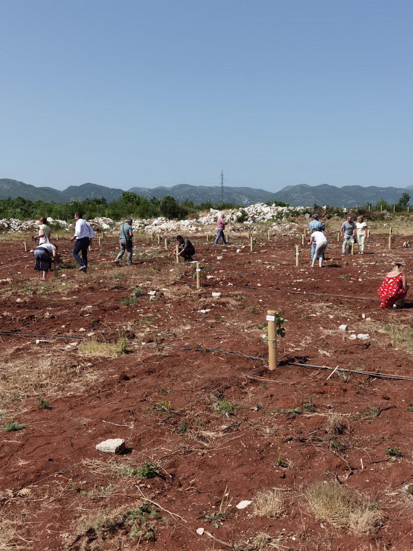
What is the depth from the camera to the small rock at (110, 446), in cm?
422.3
